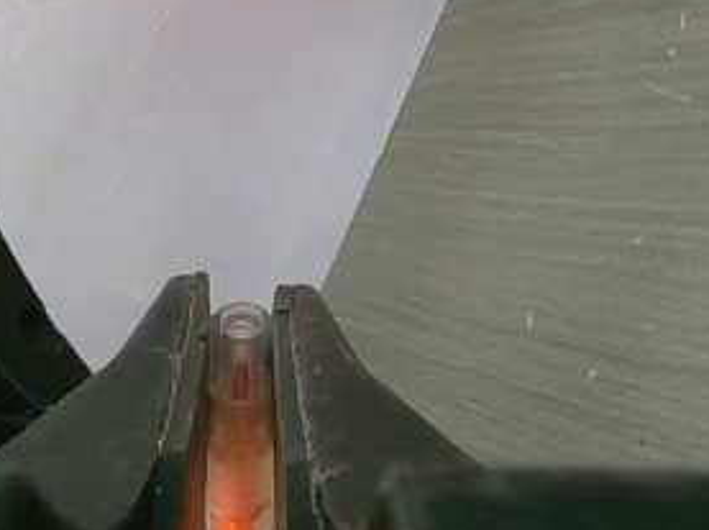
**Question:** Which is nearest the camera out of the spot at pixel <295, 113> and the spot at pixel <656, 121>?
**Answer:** The spot at pixel <656, 121>

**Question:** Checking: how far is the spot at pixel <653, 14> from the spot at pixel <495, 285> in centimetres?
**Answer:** 15.4 cm

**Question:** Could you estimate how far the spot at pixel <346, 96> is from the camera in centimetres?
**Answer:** 77.2 cm

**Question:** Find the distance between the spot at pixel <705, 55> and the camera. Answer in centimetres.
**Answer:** 46.1 cm

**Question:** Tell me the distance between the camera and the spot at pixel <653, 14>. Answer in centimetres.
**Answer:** 49.9 cm

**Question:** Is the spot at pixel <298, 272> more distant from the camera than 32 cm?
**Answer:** Yes

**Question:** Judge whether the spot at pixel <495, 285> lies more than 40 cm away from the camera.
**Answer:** Yes

